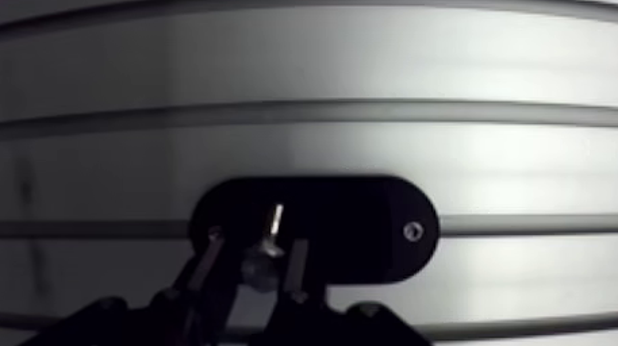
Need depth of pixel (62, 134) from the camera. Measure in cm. 23.1 centimetres from the camera.
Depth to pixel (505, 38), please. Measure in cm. About 20.7 centimetres.
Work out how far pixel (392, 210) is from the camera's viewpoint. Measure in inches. Maybe 8.2 inches.
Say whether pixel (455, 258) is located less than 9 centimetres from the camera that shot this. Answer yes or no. No
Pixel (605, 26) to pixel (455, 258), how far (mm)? That's roughly 129 millimetres.
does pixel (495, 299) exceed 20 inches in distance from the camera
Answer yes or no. No
